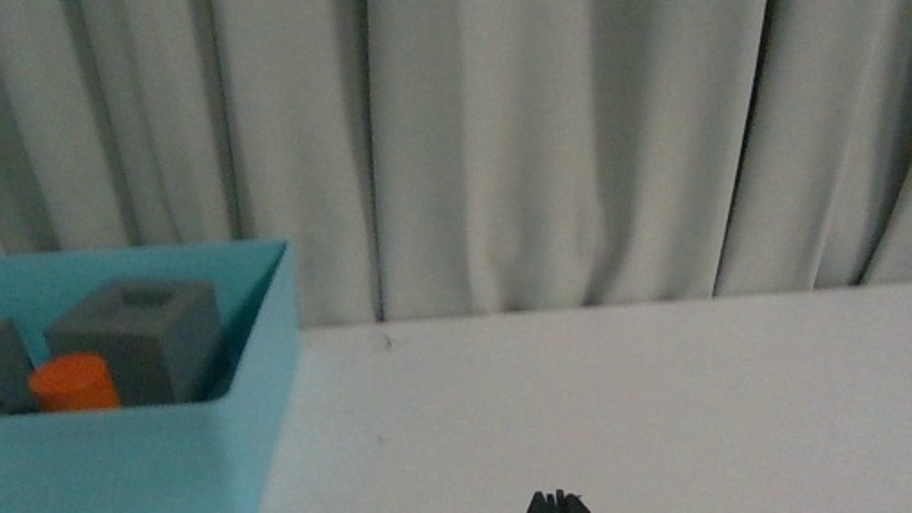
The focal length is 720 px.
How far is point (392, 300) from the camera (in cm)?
68.6
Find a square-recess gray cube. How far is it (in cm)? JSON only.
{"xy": [156, 331], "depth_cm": 50.7}
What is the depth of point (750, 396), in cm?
58.1
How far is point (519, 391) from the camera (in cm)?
59.5
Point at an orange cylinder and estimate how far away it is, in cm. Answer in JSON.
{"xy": [73, 383], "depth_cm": 46.0}
